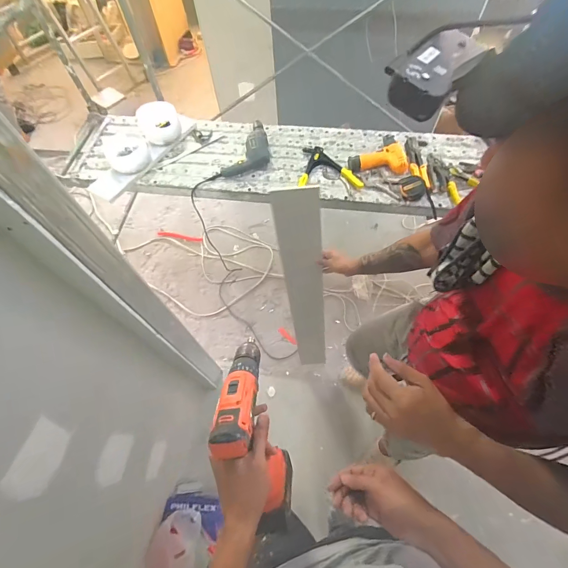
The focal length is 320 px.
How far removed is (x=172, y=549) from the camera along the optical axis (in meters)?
1.152

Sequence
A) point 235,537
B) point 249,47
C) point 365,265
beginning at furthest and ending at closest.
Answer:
point 249,47, point 365,265, point 235,537

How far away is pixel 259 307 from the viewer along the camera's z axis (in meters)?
1.779

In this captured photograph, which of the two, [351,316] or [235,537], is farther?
[351,316]

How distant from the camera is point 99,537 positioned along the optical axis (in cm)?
90.4

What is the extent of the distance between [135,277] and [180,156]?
2.083 ft

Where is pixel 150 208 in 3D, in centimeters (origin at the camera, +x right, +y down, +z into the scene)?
(-85.3, -48.0, 207.1)

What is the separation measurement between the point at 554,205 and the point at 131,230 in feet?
6.912

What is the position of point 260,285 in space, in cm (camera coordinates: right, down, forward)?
(-13.1, 0.9, 184.7)

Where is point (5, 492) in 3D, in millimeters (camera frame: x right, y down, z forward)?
(-504, 377, 588)

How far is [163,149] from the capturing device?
1.207 metres

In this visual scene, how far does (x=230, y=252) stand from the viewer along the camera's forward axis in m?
2.023

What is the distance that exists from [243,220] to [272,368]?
1028 mm

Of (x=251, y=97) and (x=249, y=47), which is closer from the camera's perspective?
(x=249, y=47)

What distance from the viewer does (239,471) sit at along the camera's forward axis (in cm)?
42.5

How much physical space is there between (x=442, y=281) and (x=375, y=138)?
0.887m

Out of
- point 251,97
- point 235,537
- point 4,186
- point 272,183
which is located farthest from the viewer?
point 251,97

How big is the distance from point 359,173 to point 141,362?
3.102 ft

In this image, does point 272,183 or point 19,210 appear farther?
point 272,183

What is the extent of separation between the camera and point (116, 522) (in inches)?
38.71

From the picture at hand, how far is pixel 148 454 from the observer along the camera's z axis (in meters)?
1.138

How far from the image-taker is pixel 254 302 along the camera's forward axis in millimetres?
1783

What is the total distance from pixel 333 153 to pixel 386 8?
28.73 inches
